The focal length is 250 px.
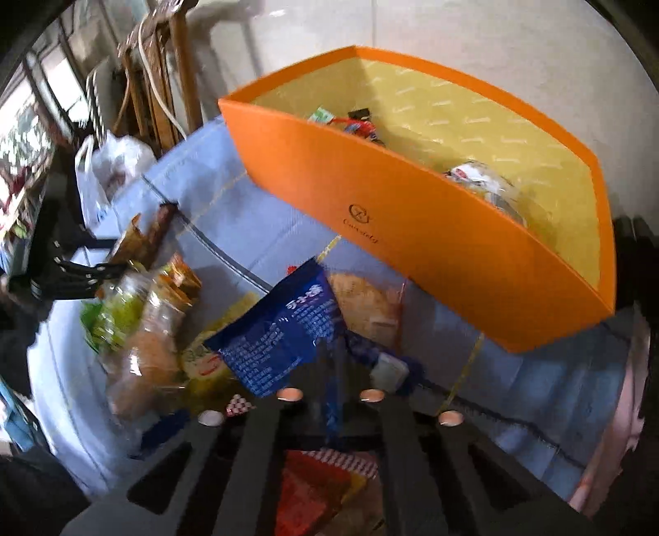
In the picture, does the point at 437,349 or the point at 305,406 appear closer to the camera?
the point at 305,406

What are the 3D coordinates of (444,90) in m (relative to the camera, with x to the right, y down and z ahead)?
(0.138, -0.231, 0.225)

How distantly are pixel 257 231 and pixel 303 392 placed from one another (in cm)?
23.6

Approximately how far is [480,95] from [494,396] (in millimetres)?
327

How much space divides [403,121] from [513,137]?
0.15m

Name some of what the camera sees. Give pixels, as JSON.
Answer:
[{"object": "dark blue printed foil packet", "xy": [280, 330]}]

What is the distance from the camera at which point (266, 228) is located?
28.1cm

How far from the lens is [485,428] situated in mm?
180

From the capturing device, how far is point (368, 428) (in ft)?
0.21

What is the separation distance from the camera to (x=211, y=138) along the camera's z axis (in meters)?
0.40

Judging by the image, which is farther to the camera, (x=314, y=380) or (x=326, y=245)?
(x=326, y=245)

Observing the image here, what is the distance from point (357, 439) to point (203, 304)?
0.23m

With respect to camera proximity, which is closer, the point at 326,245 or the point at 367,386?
the point at 367,386

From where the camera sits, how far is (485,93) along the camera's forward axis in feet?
0.63

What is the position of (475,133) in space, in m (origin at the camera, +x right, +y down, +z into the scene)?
(0.178, -0.180, 0.239)

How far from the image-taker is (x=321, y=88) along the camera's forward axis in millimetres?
250

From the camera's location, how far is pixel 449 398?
19.3cm

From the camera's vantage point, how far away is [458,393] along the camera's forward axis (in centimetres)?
19.5
